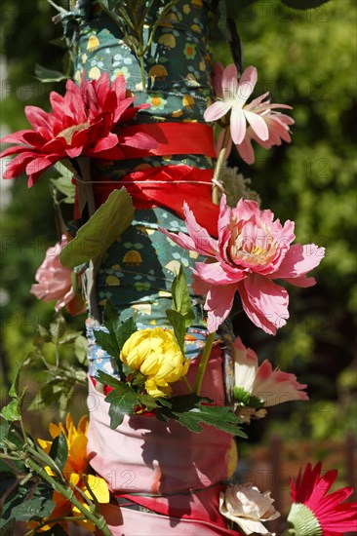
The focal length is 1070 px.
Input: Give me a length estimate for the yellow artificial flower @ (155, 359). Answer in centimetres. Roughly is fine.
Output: About 6 centimetres, I think.
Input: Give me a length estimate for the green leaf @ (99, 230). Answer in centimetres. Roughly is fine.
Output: About 8 centimetres, I think.
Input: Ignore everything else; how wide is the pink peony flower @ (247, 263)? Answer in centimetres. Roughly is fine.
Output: That'd be about 11 centimetres.
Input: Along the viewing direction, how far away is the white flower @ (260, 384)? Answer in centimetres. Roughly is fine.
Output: About 97 centimetres.
